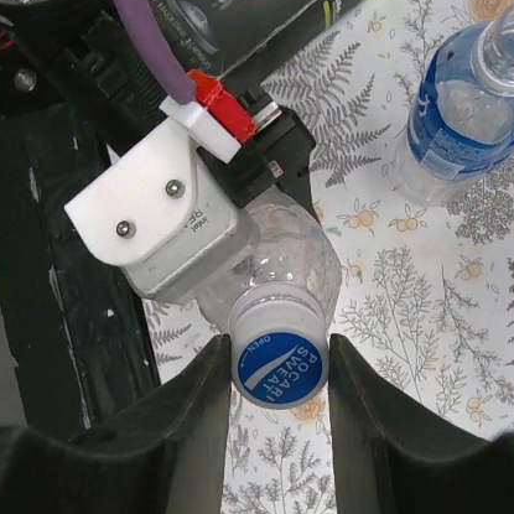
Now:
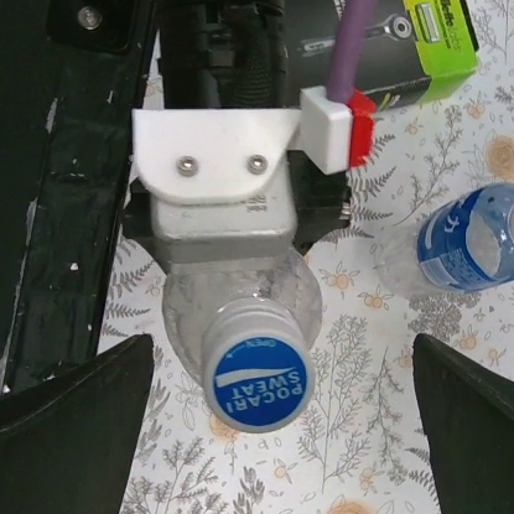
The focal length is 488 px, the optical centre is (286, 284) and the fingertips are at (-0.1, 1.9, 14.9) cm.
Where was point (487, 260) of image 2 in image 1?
[476, 126]
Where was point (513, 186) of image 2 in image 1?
[471, 27]
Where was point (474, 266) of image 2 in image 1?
[464, 140]
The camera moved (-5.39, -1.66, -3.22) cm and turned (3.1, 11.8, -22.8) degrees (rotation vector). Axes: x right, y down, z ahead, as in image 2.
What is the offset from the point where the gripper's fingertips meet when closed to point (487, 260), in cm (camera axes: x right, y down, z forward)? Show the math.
In image 1: (476, 126)
Lens distortion: small
Corrected for the turn = (476, 126) rotated by (-3.1, -11.8, 22.8) degrees = (405, 223)
Disparity in x = 405 - 487 = -82 px
Pixels from centre = 405 - 286 = 119 px
Depth = (focal length * move right - pixels from centre * move ahead) / disparity = (488 * (-5.39) - 119 * (-3.22)) / (-82) = (-2630.32 - (-383.18)) / (-82) = -2247.14 / (-82) = 27.4 cm
Right of the camera = (x - centre x) * depth / focal length = (487 - 286) * 27.4 / 488 = 11.3 cm
Down from the camera = (y - centre y) * depth / focal length = (260 - 284) * 27.4 / 488 = -1.3 cm
Offset = (right, down, depth) - fingertips = (11.3, -1.3, 27.4) - (-0.1, 1.9, 14.9) = (11.4, -3.2, 12.5) cm
Between the fingers? no
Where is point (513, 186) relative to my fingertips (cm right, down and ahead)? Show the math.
In image 1: (471, 27)
Lens distortion: small
Corrected for the turn = (471, 27) rotated by (-3.1, -11.8, 22.8) degrees = (433, 140)
Disparity in x = 433 - 513 = -80 px
Pixels from centre = 433 - 286 = 147 px
Depth = (focal length * move right - pixels from centre * move ahead) / disparity = (488 * (-5.39) - 147 * (-3.22)) / (-80) = (-2630.32 - (-473.34)) / (-80) = -2156.98 / (-80) = 27.0 cm
Right of the camera = (x - centre x) * depth / focal length = (513 - 286) * 27.0 / 488 = 12.6 cm
Down from the camera = (y - centre y) * depth / focal length = (186 - 284) * 27.0 / 488 = -5.4 cm
Offset = (right, down, depth) - fingertips = (12.6, -5.4, 27.0) - (-0.1, 1.9, 14.9) = (12.7, -7.3, 12.1) cm
Between the fingers? no
